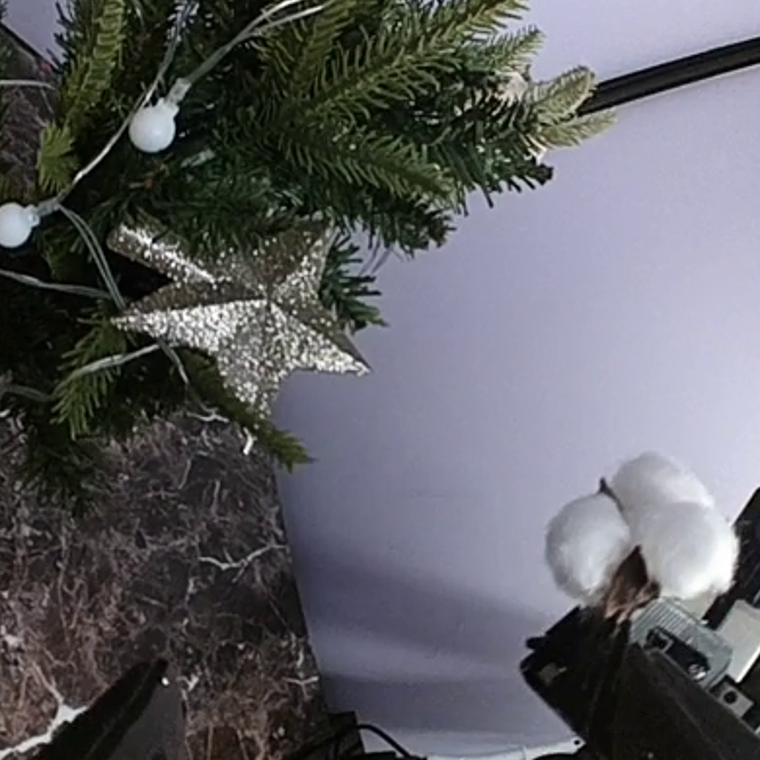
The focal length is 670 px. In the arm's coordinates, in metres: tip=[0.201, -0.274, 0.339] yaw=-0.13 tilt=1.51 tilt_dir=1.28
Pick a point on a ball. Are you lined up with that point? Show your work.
Ball: pixel (14, 221)
Spot straight below the gripper: left of the image
Offset right in the image ≈ -0.066 m (measured parallel to the ground, though from here the point appears right of the landing spot)
Offset up in the image ≈ 0.147 m
Image right, in the arm's axes = (cos(yaw), sin(yaw)) = (cos(-0.13), sin(-0.13)) = (0.992, -0.130)
Image up, in the arm's axes = (-sin(yaw), cos(yaw)) = (0.130, 0.992)
Move = offset right · image right + offset up · image up = -0.066 · (0.992, -0.130) + 0.147 · (0.130, 0.992) = (-0.046, 0.154) m
New position = tip + move = (0.201, -0.274) + (-0.046, 0.154) = (0.155, -0.120) m
Length of the move = √((-0.046)² + 0.154²) = 0.161 m
Lined up (within 0.02 m)? 0.161 ≥ 0.02, so no
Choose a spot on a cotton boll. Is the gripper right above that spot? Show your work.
Cotton boll: pixel (589, 534)
Spot straight below the gripper: left of the image
Offset right in the image ≈ 0.058 m
Offset up in the image ≈ 0.065 m
Image right, in the arm's axes = (cos(yaw), sin(yaw)) = (cos(-0.13), sin(-0.13)) = (0.992, -0.130)
Image up, in the arm's axes = (-sin(yaw), cos(yaw)) = (0.130, 0.992)
Move = offset right · image right + offset up · image up = 0.058 · (0.992, -0.130) + 0.065 · (0.130, 0.992) = (0.066, 0.057) m
New position = tip + move = (0.201, -0.274) + (0.066, 0.057) = (0.267, -0.217) m
Length of the move = √(0.066² + 0.057²) = 0.087 m
Lined up (within 0.02 m)? 0.087 ≥ 0.02, so no
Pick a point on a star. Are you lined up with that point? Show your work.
Star: pixel (248, 308)
Spot straight below the gripper: left of the image
Offset right in the image ≈ 0.004 m
Offset up in the image ≈ 0.156 m
Image right, in the arm's axes = (cos(yaw), sin(yaw)) = (cos(-0.13), sin(-0.13)) = (0.992, -0.130)
Image up, in the arm's axes = (-sin(yaw), cos(yaw)) = (0.130, 0.992)
Move = offset right · image right + offset up · image up = 0.004 · (0.992, -0.130) + 0.156 · (0.130, 0.992) = (0.024, 0.154) m
New position = tip + move = (0.201, -0.274) + (0.024, 0.154) = (0.225, -0.120) m
Length of the move = √(0.024² + 0.154²) = 0.156 m
Lined up (within 0.02 m)? 0.156 ≥ 0.02, so no
